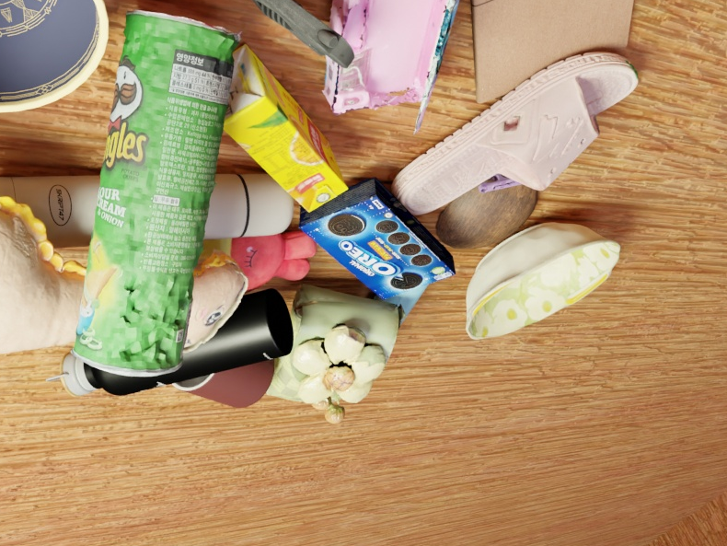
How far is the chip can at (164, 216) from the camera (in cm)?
53.8
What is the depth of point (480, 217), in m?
0.847
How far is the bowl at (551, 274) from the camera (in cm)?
92.5
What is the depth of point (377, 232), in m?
0.765
